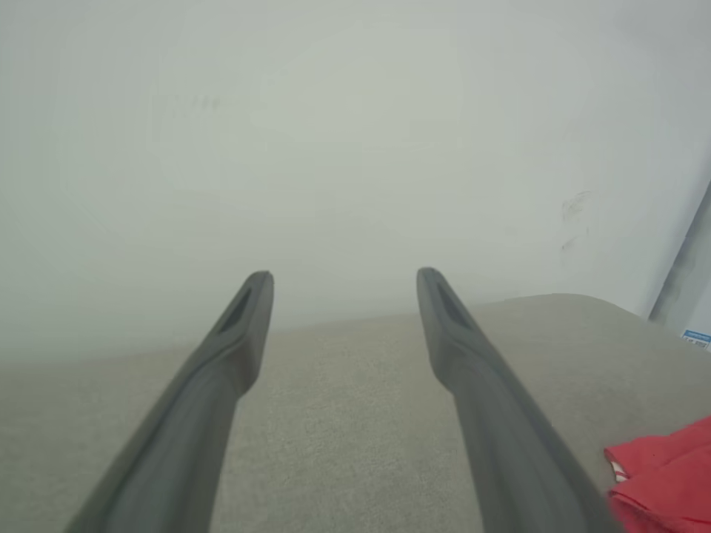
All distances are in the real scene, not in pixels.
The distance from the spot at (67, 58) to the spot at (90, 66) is 2.4 centimetres.
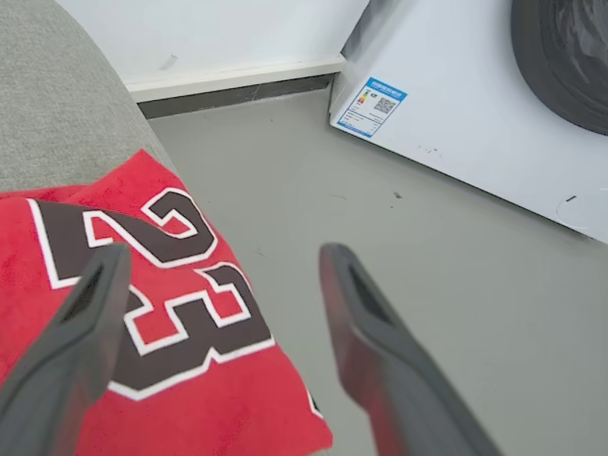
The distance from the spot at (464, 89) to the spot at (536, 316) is 40.2 centimetres.
